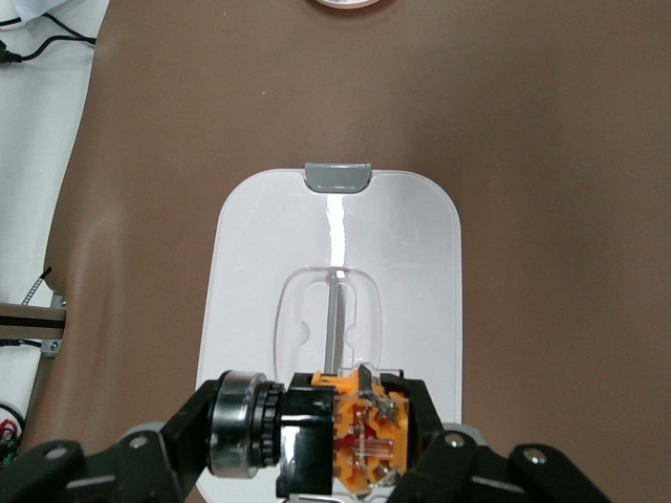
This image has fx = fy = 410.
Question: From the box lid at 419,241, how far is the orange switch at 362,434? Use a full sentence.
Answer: The box lid at 419,241 and the orange switch at 362,434 are 27.3 centimeters apart.

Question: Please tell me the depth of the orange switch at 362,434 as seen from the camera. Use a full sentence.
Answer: From the lens, the orange switch at 362,434 is about 12.4 centimeters away.

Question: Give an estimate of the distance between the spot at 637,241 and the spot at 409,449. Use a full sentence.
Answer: The distance separating the spot at 637,241 and the spot at 409,449 is roughly 52.2 centimeters.

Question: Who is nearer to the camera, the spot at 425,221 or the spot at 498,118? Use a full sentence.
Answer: From the camera's viewpoint, the closer of the spot at 425,221 and the spot at 498,118 is the spot at 425,221.

